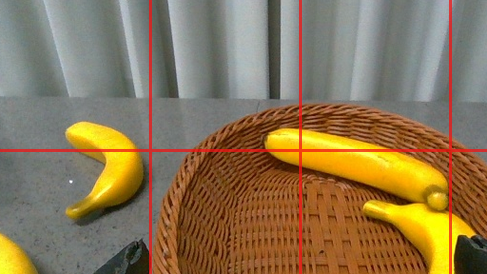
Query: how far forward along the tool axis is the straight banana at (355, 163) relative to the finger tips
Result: 24 centimeters
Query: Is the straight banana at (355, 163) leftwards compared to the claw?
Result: no
